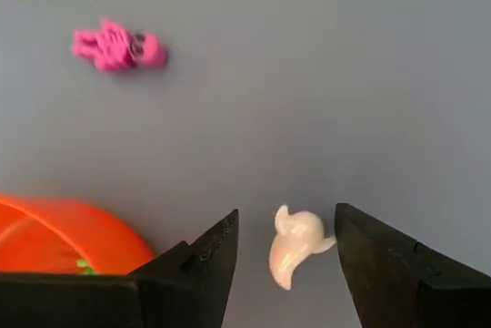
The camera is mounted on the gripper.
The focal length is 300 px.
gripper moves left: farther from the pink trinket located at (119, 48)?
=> No.
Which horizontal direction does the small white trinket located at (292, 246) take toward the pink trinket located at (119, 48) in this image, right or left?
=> left
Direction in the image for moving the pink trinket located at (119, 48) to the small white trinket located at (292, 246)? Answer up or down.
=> down
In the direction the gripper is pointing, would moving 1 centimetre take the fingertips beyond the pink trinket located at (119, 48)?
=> No.
